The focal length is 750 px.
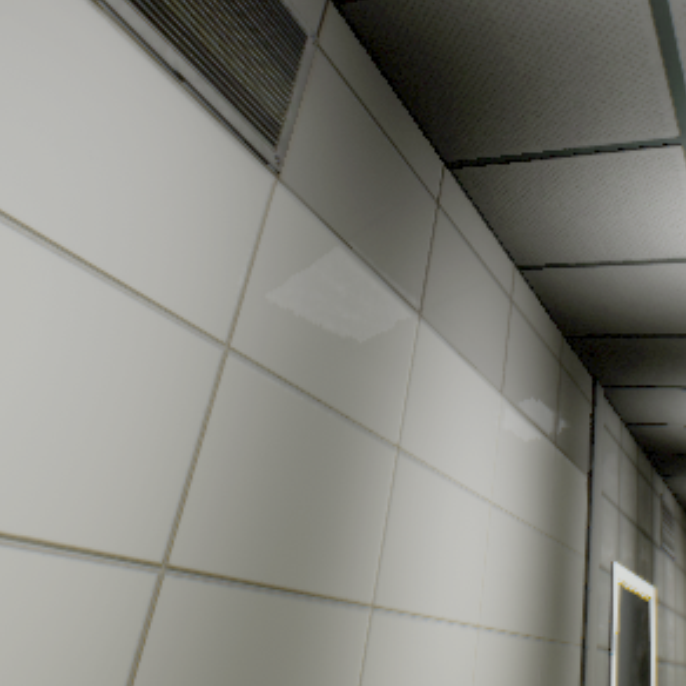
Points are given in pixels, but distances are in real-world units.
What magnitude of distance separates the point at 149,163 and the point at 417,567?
1.83m

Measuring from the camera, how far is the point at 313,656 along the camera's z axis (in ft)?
7.62

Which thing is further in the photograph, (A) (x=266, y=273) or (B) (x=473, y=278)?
(B) (x=473, y=278)

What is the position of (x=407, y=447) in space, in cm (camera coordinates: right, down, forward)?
(25, 35, 282)

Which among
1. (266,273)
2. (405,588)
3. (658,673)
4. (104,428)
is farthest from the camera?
(658,673)

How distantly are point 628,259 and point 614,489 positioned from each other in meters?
2.91

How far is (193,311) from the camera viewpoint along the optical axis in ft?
6.05

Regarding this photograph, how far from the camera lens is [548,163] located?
2917mm

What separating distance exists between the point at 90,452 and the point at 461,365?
1.94 metres

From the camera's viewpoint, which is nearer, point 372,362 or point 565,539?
point 372,362

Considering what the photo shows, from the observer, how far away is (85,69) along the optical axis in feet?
5.05

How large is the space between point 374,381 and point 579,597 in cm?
303

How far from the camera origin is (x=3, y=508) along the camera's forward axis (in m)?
1.47

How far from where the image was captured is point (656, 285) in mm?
3768

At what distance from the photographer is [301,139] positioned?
86.6 inches

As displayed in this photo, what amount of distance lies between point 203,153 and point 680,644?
883 cm

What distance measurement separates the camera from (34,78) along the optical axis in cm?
144

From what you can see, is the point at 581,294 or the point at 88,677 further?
the point at 581,294

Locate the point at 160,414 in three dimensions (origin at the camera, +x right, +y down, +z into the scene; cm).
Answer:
(-39, 14, 177)

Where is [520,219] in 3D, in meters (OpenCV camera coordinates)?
(0.84, -0.59, 3.40)

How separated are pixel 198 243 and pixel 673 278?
8.91 feet

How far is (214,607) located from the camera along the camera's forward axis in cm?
196

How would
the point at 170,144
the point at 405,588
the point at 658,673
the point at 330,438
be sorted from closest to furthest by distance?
the point at 170,144 < the point at 330,438 < the point at 405,588 < the point at 658,673
